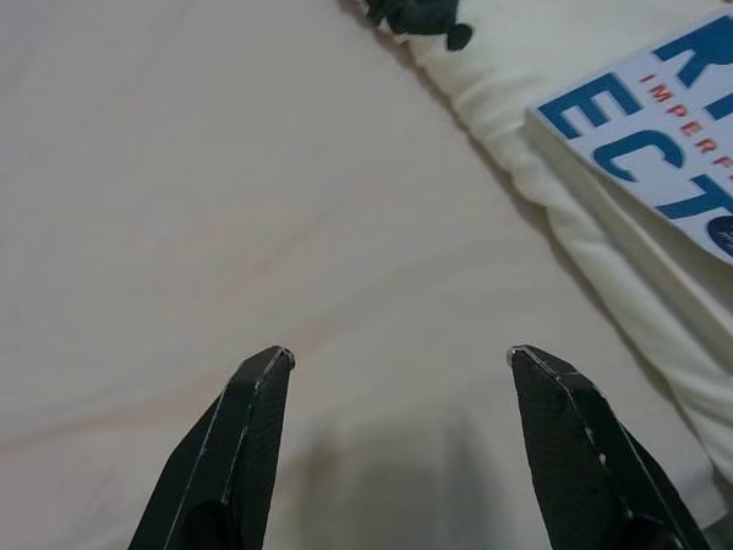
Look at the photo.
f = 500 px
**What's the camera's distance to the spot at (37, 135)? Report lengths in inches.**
15.7 inches

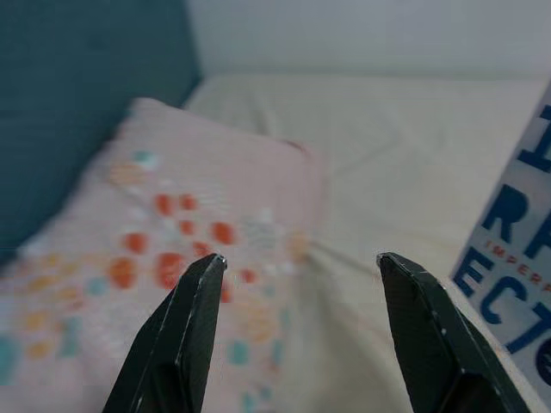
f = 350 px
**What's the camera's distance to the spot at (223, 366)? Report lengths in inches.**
14.9 inches

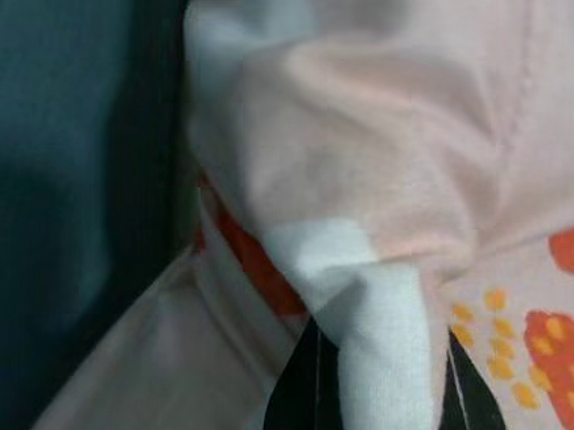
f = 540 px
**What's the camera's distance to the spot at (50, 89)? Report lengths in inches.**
6.8 inches

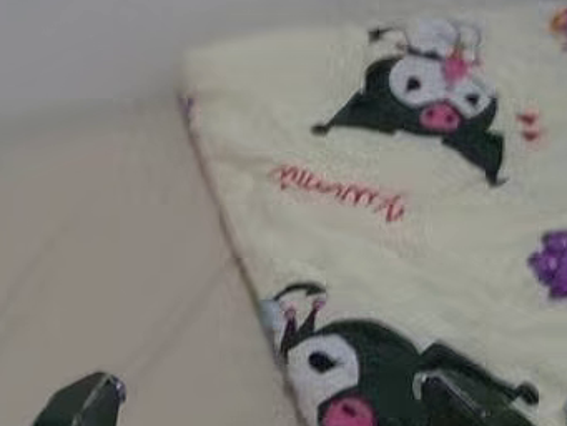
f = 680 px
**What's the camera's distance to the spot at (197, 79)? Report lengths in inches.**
33.8 inches

